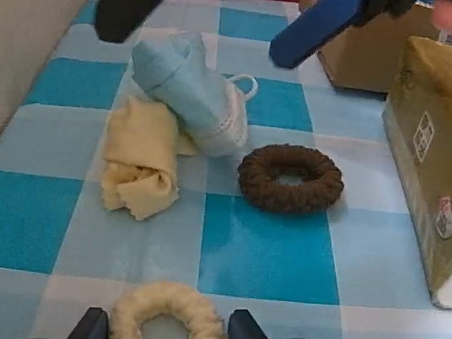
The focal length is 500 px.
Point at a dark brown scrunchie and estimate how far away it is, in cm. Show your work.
Pixel: (289, 178)
Edges: (237, 179), (342, 179)
Apparent span = 342 - 237 = 105 px
True span: about 4.8 cm
Depth = focal length * true span / apparent span = 500 * 4.8 / 105 = 22.9 cm
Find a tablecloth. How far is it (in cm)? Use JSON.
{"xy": [256, 247], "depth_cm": 20.1}
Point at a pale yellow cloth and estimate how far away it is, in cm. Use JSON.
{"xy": [140, 162], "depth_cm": 20.2}
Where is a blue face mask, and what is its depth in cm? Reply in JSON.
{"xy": [191, 93], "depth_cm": 19.6}
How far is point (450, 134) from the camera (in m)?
0.179
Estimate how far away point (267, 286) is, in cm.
18.7
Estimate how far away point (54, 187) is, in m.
0.222
